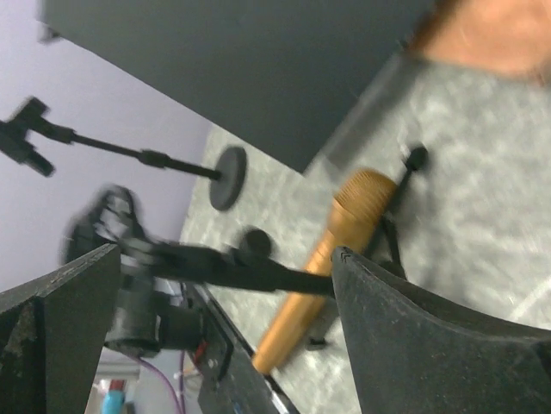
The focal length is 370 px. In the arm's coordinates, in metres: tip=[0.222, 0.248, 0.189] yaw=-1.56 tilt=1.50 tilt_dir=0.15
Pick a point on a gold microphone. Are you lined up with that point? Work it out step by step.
Gold microphone: pixel (362, 196)
Spot straight below the gripper: (492, 311)
Gap right in the image ~ -0.039 m
Gap up in the image ~ 0.090 m
Image right, in the arm's axes = (cos(yaw), sin(yaw)) = (cos(-1.56), sin(-1.56)) = (0.011, -1.000)
Image up, in the arm's axes = (-sin(yaw), cos(yaw)) = (1.000, 0.011)
Move = gap right * image right + gap up * image up = -0.039 * (0.011, -1.000) + 0.090 * (1.000, 0.011) = (0.090, 0.040) m
Target = tip + move = (0.222, 0.248) + (0.090, 0.040) = (0.312, 0.288) m
Length of the move = sqrt(0.090**2 + 0.040**2) = 0.098 m
Lined up (within 0.02 m)? 0.098 >= 0.02, so no
